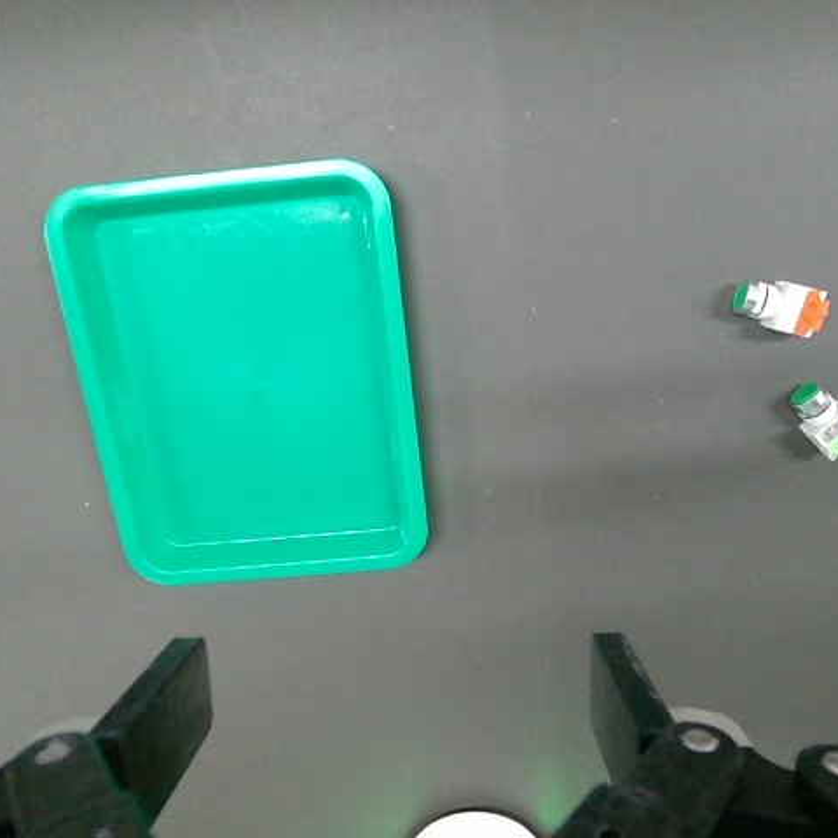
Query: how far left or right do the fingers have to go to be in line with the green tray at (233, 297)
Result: 0.162 m to the left
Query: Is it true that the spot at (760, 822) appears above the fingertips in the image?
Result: no
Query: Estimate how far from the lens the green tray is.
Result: 0.545 m
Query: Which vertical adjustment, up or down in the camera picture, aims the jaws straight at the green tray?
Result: up
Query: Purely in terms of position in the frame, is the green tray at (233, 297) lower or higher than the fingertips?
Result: higher
